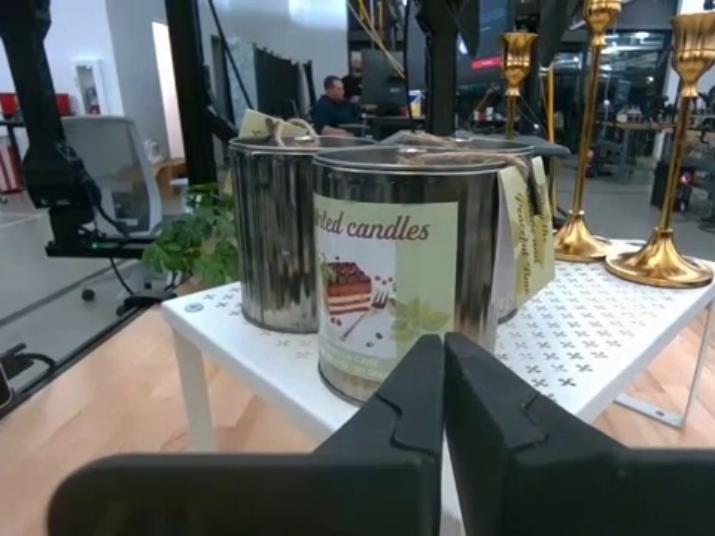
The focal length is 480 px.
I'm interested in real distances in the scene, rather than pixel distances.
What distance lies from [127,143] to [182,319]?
7.692ft

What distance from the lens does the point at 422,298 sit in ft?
0.523

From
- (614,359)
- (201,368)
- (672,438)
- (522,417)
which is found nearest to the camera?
(522,417)

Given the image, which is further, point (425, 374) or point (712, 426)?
point (712, 426)

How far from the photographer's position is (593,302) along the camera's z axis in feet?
0.883

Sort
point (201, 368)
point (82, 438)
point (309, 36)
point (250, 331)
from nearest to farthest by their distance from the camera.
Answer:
point (250, 331), point (201, 368), point (82, 438), point (309, 36)

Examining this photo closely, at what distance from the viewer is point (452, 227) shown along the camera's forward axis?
0.504ft

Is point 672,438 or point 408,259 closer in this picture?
point 408,259

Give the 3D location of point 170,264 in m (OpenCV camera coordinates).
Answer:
(-0.233, -0.005, 0.628)

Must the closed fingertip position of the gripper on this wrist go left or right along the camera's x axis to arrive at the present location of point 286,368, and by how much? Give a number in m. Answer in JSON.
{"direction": "left", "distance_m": 0.050}

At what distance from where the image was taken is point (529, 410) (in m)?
0.067

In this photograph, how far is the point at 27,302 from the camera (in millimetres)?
2766

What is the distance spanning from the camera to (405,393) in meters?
0.074

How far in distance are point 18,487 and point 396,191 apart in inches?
13.90

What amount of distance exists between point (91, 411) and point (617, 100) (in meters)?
6.295

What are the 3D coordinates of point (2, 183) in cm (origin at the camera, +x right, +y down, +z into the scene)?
(-308.3, -73.3, 445.5)

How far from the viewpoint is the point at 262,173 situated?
0.219m

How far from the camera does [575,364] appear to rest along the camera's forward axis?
206 mm

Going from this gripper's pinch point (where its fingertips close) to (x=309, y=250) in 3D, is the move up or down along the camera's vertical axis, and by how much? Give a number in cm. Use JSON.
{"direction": "up", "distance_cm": 2.7}

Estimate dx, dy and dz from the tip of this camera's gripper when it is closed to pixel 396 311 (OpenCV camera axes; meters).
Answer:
(-0.006, -0.004, 0.054)

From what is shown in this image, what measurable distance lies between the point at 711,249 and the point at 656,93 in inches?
104.44

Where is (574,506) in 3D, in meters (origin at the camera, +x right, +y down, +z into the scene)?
(0.020, 0.022, 0.042)

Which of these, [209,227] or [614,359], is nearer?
[614,359]

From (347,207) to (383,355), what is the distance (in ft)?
0.173

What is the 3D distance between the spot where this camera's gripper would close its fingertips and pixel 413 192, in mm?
60

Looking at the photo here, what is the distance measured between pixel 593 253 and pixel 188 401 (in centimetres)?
29.8

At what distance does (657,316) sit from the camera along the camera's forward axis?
247 millimetres
